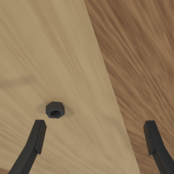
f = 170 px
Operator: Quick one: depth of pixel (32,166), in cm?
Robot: I'd estimate 33.2 centimeters.
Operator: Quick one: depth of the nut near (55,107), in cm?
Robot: I'd estimate 19.2 centimeters.
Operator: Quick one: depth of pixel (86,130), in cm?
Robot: I'd estimate 25.8 centimeters.
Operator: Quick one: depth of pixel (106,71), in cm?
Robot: I'd estimate 17.4 centimeters.
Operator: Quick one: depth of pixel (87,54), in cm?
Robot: I'd estimate 15.5 centimeters.
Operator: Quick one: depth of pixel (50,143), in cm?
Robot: I'd estimate 27.4 centimeters.
